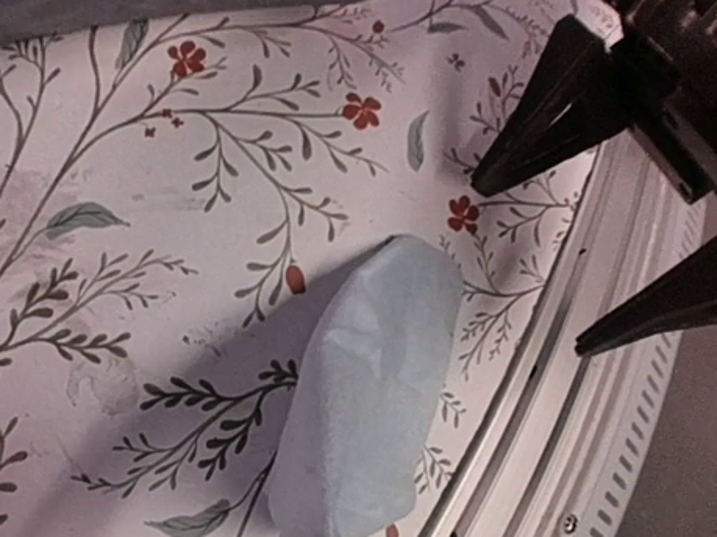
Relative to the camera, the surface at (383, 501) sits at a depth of 18.3 centimetres.
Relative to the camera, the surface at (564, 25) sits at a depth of 18.1 centimetres.
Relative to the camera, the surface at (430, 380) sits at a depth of 20.6 centimetres.
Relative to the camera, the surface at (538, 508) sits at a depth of 22.7 centimetres.
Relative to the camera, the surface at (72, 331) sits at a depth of 14.6 centimetres.
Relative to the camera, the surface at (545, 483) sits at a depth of 23.2 centimetres.
